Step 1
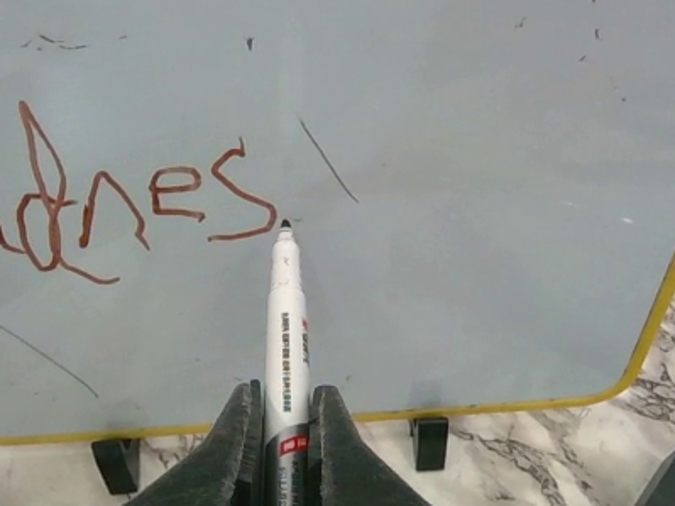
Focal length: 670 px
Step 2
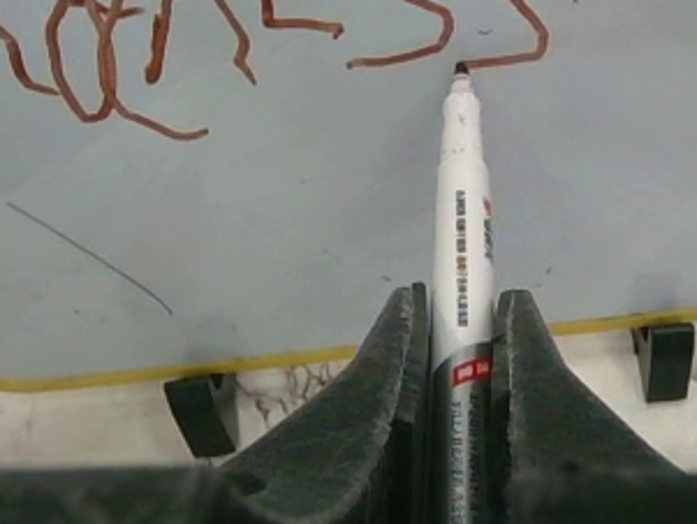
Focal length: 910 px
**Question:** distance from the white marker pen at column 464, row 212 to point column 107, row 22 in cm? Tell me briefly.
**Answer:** Best guess: 8.3 cm.

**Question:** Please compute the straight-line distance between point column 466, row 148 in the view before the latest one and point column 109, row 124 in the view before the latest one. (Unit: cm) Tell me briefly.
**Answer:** Straight line: 9.9 cm.

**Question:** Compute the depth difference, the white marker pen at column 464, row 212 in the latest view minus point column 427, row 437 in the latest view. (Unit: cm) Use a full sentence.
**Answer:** The white marker pen at column 464, row 212 in the latest view sits 4.6 cm further back.

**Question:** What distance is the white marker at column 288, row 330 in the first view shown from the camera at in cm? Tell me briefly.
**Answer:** Looks like 15.3 cm.

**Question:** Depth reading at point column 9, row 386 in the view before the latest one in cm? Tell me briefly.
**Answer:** The depth is 26.4 cm.

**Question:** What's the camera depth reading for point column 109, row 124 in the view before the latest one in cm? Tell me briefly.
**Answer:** Roughly 18.2 cm from the viewpoint.

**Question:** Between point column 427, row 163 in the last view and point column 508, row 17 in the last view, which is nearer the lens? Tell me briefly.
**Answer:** Point column 508, row 17 in the last view is closer.

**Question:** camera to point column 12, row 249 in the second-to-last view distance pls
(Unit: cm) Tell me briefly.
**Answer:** Close to 21.6 cm.

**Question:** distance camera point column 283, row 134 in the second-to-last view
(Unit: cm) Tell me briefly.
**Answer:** About 18.7 cm from the camera.

